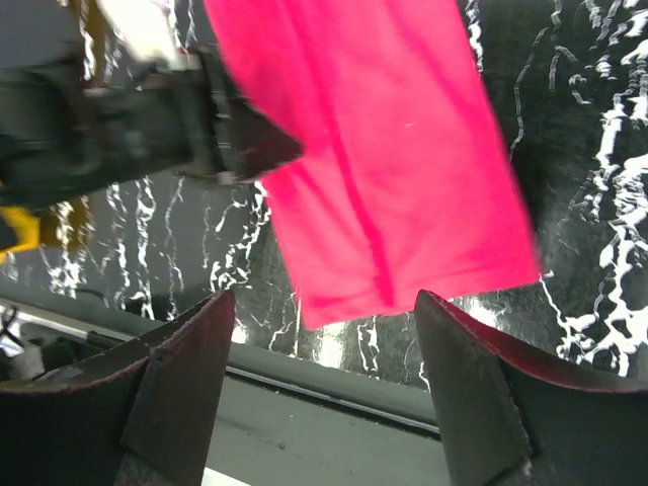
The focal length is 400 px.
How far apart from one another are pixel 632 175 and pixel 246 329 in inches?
14.28

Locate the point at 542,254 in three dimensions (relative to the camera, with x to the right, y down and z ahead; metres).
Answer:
(0.167, 0.006, 0.307)

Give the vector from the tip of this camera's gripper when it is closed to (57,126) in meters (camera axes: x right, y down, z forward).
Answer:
(-0.137, -0.081, 0.051)

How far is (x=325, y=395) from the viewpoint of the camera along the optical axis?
397mm

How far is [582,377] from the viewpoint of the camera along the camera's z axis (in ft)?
0.224

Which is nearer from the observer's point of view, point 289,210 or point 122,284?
point 289,210

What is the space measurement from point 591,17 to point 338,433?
0.405m

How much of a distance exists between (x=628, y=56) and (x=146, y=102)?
0.330 metres

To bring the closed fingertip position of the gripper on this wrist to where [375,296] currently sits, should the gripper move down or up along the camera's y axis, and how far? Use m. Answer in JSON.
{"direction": "down", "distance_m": 0.025}

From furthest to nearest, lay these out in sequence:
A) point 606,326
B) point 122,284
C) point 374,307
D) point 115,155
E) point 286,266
point 122,284, point 286,266, point 374,307, point 606,326, point 115,155

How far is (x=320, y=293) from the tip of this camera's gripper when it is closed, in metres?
0.228

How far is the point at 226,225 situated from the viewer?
41.6cm

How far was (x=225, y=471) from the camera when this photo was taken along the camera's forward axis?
451mm

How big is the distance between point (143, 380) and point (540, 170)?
1.021 ft

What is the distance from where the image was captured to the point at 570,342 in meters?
0.306

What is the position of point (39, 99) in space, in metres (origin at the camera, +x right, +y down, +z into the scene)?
(-0.136, -0.069, 0.184)

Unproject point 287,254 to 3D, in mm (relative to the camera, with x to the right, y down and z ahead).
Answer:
(-40, 7, 390)

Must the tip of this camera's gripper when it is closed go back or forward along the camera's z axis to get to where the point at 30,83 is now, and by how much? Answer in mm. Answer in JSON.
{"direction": "forward", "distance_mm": 27}

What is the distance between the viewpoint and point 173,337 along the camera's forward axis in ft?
0.318

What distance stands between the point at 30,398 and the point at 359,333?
1.112 feet

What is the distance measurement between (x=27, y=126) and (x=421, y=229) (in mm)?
273

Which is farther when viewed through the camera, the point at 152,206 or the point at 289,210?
the point at 152,206

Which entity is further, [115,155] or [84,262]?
[84,262]

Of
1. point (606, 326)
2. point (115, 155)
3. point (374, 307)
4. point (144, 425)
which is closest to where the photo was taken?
point (144, 425)

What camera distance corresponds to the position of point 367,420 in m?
0.379

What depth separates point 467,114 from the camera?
0.311 metres

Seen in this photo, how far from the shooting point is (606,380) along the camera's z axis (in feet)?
0.216
